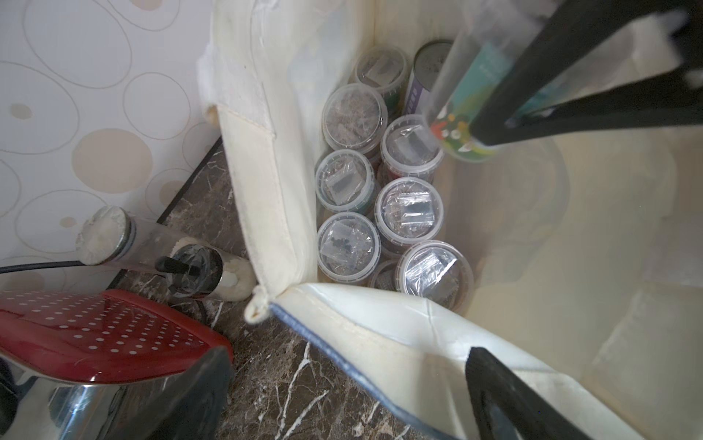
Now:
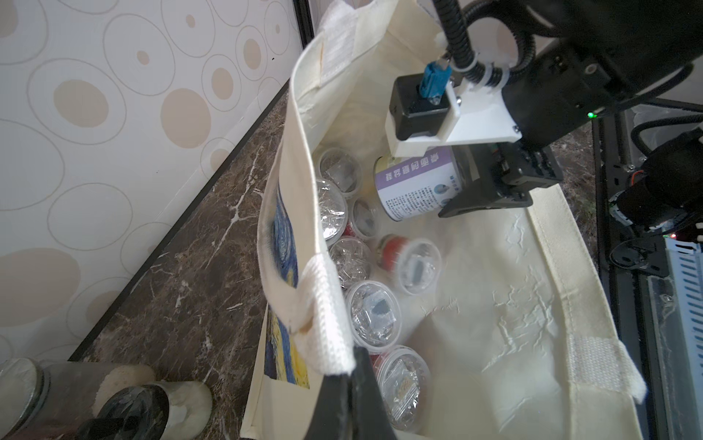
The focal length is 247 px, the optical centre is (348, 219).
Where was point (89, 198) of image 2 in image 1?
[153, 87]
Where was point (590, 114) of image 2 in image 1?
moved
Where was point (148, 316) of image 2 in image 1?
[206, 203]
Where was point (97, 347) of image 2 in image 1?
[169, 223]
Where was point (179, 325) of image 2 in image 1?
[231, 214]
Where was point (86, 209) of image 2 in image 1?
[151, 99]
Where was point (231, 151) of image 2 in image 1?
hidden
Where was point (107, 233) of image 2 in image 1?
[170, 126]
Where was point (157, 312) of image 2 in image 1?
[214, 201]
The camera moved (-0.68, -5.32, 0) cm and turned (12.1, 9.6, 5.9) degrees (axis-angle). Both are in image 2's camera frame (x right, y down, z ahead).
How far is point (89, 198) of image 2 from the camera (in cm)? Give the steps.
In image 1: (153, 87)
Lens distortion: small, but non-square pixels can throw off triangulation
Depth by eye ~ 37.9 cm
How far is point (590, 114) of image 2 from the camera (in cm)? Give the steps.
In image 1: it moved, so can't triangulate
Depth by eye ~ 15.5 cm
